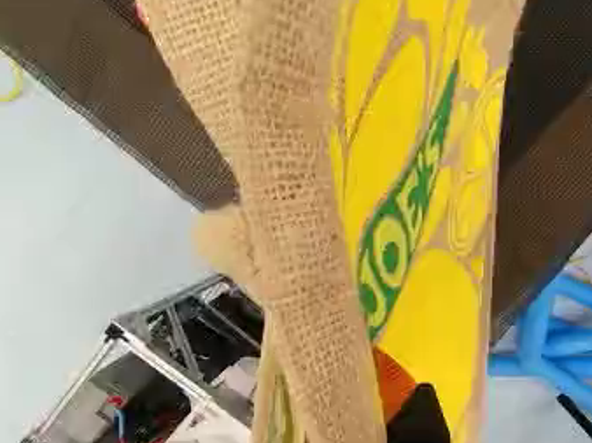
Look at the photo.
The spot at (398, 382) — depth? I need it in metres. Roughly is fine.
Looks like 0.15 m.
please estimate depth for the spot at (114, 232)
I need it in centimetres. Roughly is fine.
Its depth is about 127 cm.
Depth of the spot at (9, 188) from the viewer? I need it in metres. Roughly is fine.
1.31 m, roughly.
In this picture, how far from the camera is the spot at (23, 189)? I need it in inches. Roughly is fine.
I'd say 51 in.
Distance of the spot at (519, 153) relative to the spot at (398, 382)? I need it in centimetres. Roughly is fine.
It's about 42 cm.
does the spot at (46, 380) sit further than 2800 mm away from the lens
no
